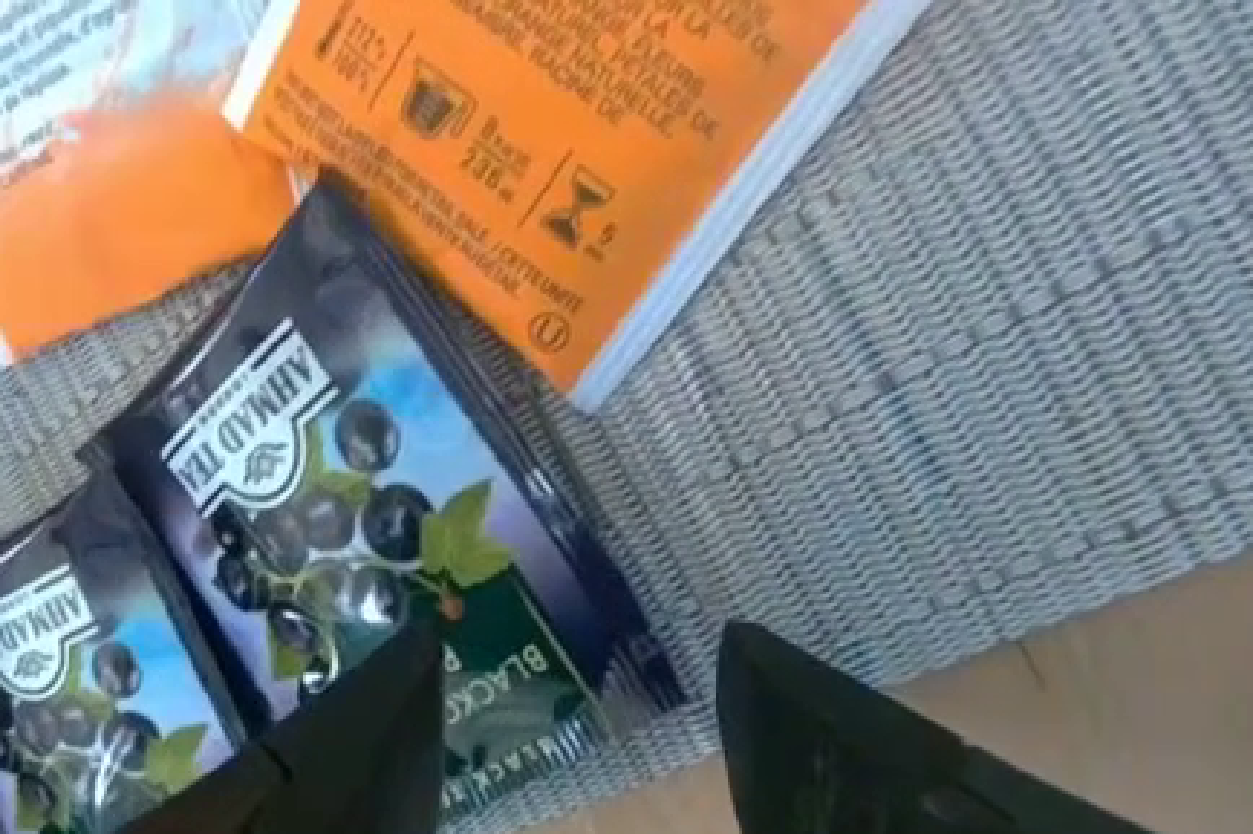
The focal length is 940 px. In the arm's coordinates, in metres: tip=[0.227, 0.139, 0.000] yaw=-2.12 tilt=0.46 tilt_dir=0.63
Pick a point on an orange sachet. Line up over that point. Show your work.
Orange sachet: pixel (567, 116)
Spot straight below the gripper: (605, 671)
Error right in the image: about -0.005 m
Error up in the image: about 0.062 m
Image right, in the arm's axes = (cos(yaw), sin(yaw)) = (cos(-2.12), sin(-2.12)) = (-0.522, -0.853)
Image up, in the arm's axes = (-sin(yaw), cos(yaw)) = (0.853, -0.522)
Move = error right * image right + error up * image up = -0.005 * (-0.522, -0.853) + 0.062 * (0.853, -0.522) = (0.055, -0.028) m
New position = tip + move = (0.227, 0.139) + (0.055, -0.028) = (0.282, 0.111) m
Length of the move = sqrt(0.055^2 + (-0.028)^2) = 0.062 m
Lined up before moving (within 0.02 m)? 0.062 >= 0.02, so no
